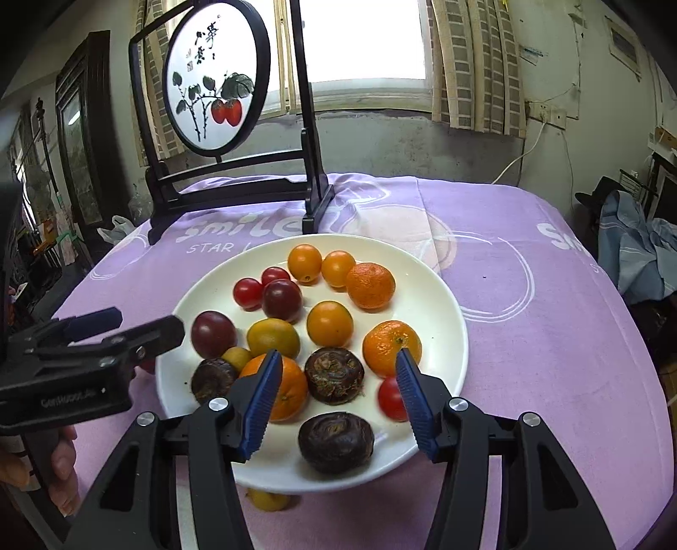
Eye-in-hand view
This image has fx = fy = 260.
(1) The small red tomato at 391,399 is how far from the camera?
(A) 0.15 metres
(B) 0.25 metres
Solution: A
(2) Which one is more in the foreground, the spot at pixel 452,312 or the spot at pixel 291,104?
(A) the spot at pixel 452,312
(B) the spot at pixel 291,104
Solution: A
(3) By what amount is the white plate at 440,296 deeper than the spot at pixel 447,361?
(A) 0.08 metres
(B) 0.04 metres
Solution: B
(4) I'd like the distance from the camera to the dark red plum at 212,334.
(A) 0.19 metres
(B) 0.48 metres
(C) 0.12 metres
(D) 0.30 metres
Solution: A
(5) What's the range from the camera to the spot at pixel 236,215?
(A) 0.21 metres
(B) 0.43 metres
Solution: B
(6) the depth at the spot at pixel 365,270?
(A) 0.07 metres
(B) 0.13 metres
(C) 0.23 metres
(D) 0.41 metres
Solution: C
